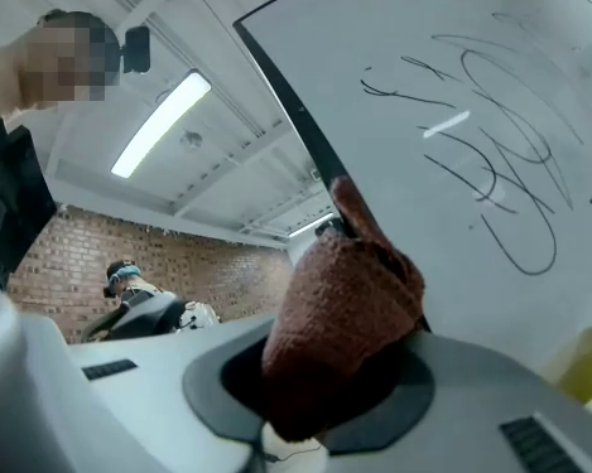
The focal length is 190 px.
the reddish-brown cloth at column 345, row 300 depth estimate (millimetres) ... 74
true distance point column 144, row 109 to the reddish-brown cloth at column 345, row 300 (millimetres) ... 2055
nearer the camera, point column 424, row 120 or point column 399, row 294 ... point column 399, row 294
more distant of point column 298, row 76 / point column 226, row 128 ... point column 226, row 128
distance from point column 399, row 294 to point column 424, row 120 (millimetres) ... 137
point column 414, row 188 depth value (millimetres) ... 116
